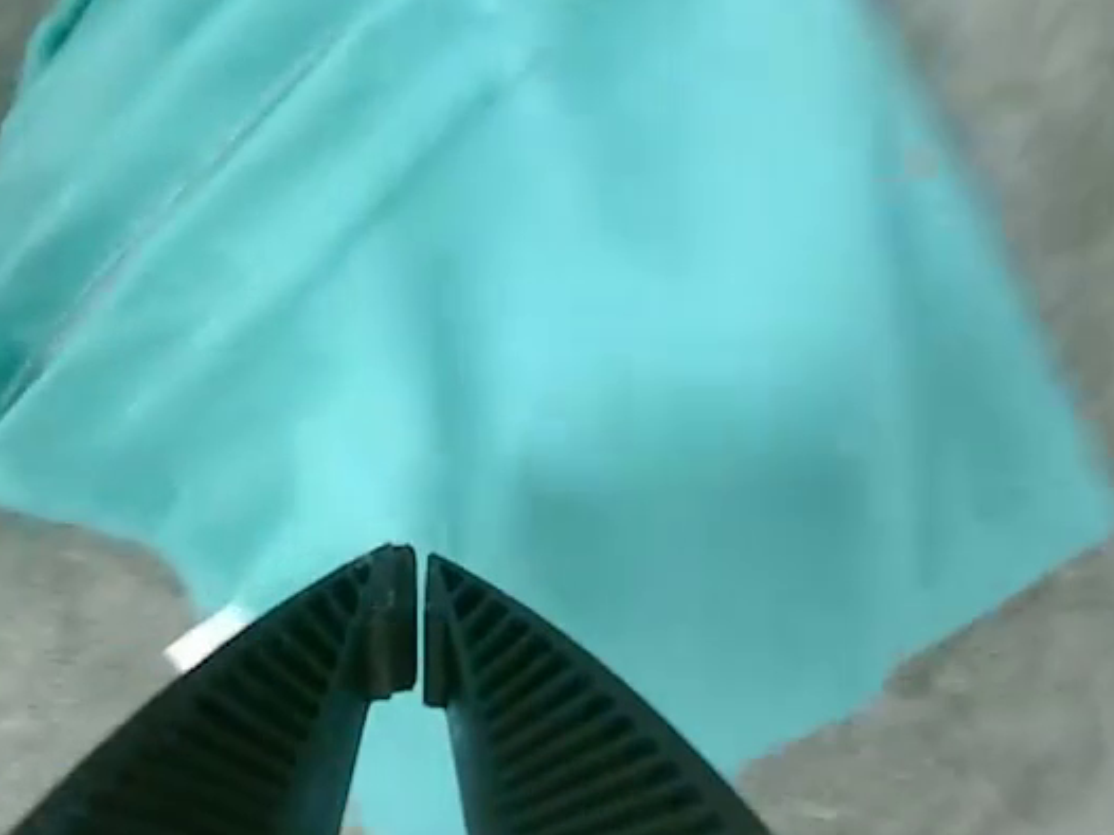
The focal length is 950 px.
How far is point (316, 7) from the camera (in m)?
0.138
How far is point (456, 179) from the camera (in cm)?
14.9
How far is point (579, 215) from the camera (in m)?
0.150
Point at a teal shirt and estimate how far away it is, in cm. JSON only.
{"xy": [634, 272], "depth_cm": 15.3}
